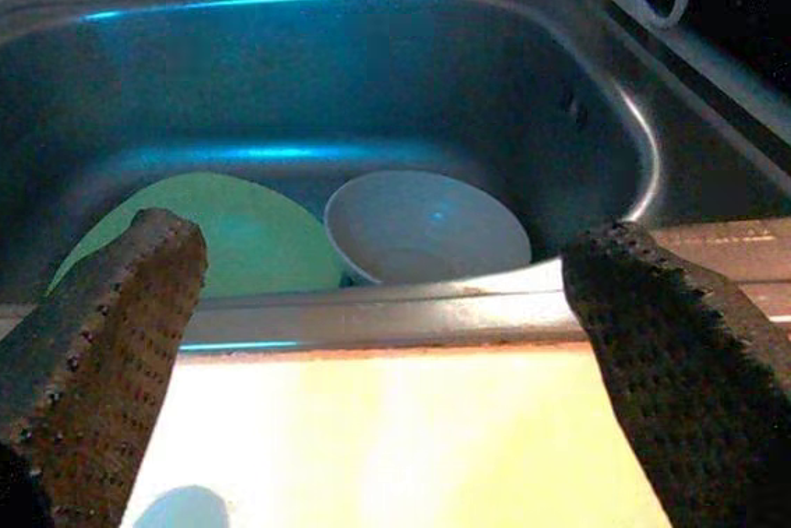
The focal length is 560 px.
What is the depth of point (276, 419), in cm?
17.5
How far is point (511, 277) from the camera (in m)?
0.21
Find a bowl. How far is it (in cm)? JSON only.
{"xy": [398, 226], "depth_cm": 46.1}
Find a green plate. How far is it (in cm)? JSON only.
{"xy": [268, 247], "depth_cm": 46.6}
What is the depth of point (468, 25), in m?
0.48
